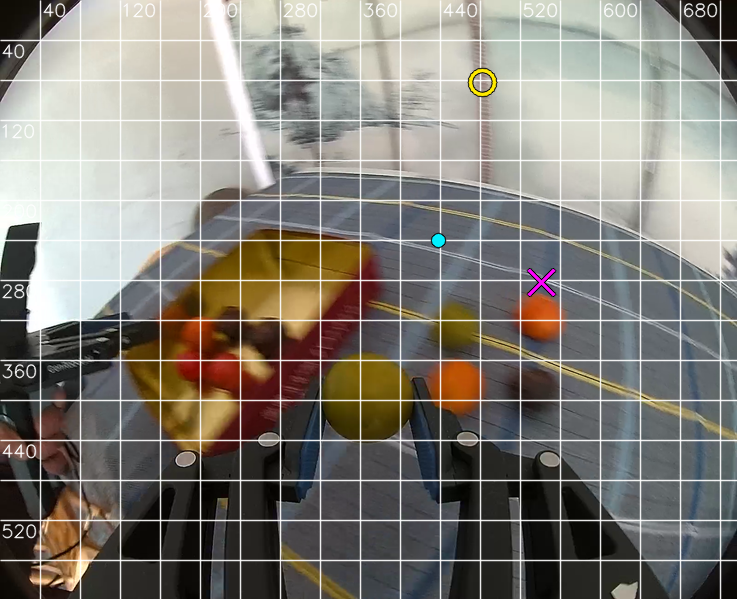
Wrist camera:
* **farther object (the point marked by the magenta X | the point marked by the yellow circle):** the point marked by the yellow circle
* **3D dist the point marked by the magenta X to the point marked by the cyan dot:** 13.7 cm
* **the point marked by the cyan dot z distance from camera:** 33.8 cm
